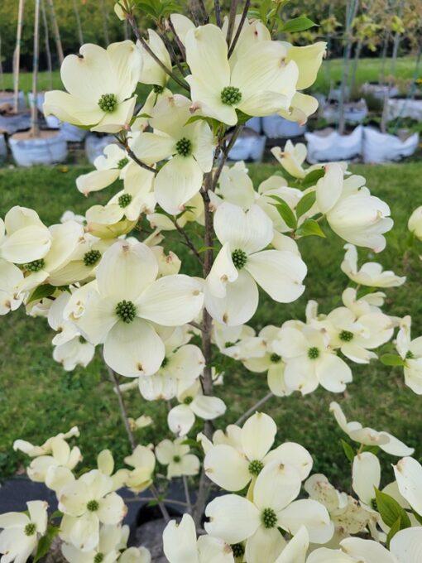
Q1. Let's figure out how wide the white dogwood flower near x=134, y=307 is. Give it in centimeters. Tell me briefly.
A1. Best guess: 9.0 cm.

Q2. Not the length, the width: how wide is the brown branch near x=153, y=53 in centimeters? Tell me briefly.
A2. roughly 0.4 cm

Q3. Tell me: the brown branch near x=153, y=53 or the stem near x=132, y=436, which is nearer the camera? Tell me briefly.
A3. The brown branch is nearer.

